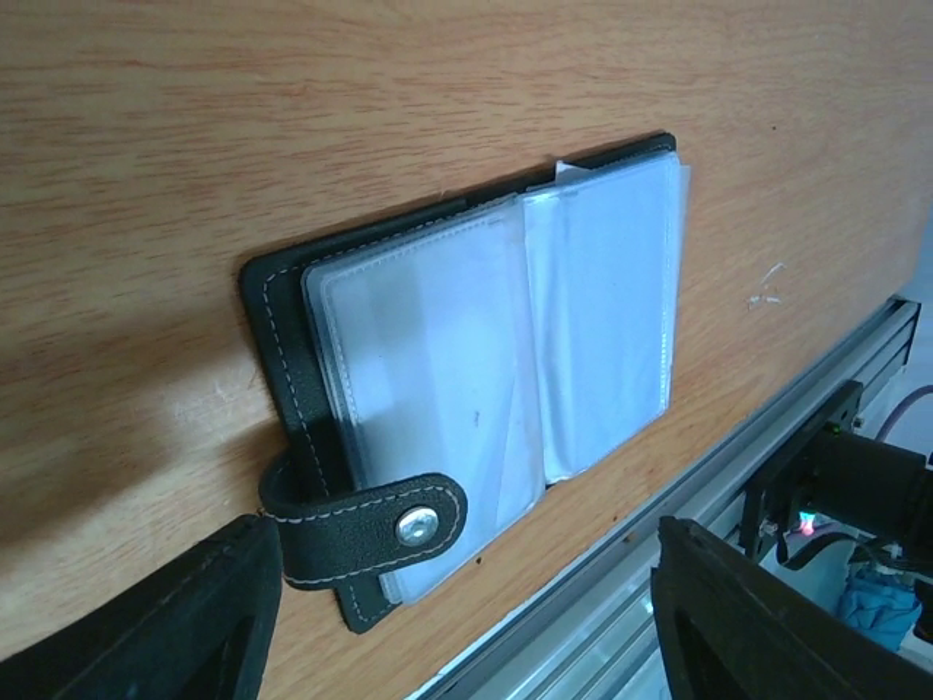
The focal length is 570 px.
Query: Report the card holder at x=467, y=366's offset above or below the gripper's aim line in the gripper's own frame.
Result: 0.4 cm up.
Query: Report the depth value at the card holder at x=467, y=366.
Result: 14.6 cm.
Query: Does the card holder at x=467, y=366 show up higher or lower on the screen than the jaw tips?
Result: Higher.
